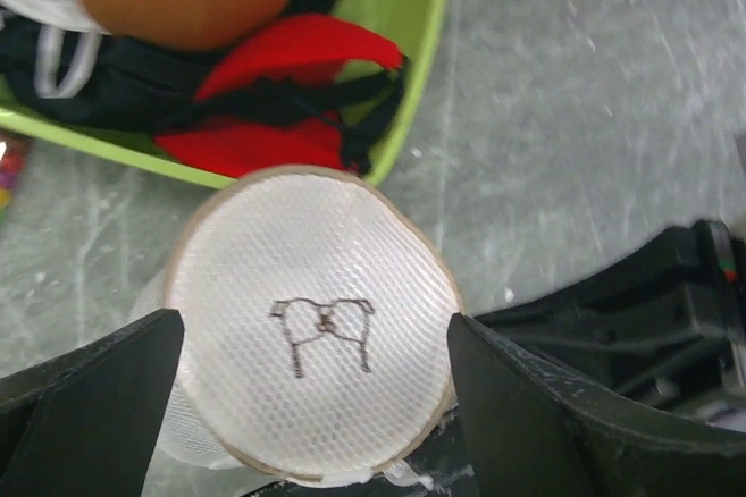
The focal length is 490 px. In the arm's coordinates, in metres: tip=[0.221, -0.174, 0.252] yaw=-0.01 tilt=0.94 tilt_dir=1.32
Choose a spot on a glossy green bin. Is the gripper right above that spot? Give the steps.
Glossy green bin: pixel (397, 9)
Spot straight below the gripper: (263, 300)
Error right in the image: about 0.122 m
Error up in the image: about 0.218 m
Image right, in the arm's axes = (cos(yaw), sin(yaw)) = (cos(-0.01), sin(-0.01)) = (1.000, -0.010)
Image up, in the arm's axes = (-sin(yaw), cos(yaw)) = (0.010, 1.000)
Move = error right * image right + error up * image up = 0.122 * (1.000, -0.010) + 0.218 * (0.010, 1.000) = (0.124, 0.217) m
New position = tip + move = (0.221, -0.174) + (0.124, 0.217) = (0.345, 0.043) m
Length of the move = sqrt(0.124^2 + 0.217^2) = 0.250 m
Lined up (within 0.02 m)? 0.250 >= 0.02, so no
